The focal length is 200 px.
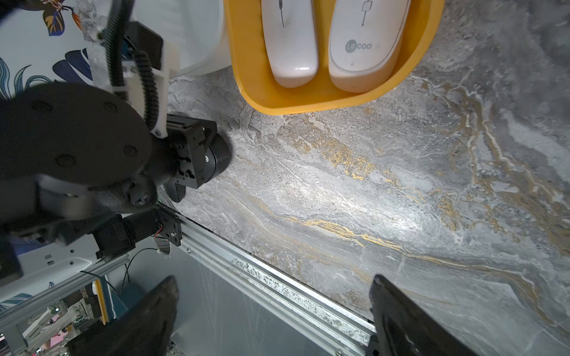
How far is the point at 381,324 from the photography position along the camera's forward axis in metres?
0.087

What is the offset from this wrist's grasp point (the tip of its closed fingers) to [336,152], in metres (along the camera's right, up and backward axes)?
(0.069, 0.074, -0.135)

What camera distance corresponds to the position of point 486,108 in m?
0.160

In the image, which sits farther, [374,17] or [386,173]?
[386,173]

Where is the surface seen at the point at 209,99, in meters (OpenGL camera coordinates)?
(-0.107, 0.111, -0.315)

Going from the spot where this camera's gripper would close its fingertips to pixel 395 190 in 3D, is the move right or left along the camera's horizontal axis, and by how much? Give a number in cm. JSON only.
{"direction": "right", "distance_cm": 12.2}

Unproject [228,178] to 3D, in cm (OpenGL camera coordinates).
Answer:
(-8.2, -0.7, -33.7)

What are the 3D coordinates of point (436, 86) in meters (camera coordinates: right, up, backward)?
(0.138, 0.071, -0.172)

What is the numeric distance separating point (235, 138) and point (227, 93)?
0.062 metres

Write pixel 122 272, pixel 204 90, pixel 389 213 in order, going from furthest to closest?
pixel 122 272
pixel 204 90
pixel 389 213

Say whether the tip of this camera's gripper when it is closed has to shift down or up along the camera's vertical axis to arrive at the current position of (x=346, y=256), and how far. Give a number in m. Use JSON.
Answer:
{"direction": "down", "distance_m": 0.047}

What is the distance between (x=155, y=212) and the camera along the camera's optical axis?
483mm

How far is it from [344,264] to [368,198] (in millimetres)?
92

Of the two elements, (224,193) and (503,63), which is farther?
(224,193)

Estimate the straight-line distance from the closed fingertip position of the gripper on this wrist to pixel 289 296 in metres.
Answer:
0.268

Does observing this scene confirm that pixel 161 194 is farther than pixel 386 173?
Yes

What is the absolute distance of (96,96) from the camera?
0.414 ft

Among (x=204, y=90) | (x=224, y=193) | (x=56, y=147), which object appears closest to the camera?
(x=56, y=147)

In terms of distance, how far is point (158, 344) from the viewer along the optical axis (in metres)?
0.081

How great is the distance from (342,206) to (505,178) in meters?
0.138

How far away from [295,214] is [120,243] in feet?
1.343

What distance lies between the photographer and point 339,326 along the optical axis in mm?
286

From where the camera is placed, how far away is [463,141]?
17.1 cm

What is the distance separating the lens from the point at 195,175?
0.241 m

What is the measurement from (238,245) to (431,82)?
0.342 m

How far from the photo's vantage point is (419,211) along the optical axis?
0.199 m

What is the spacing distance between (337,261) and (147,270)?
0.643m
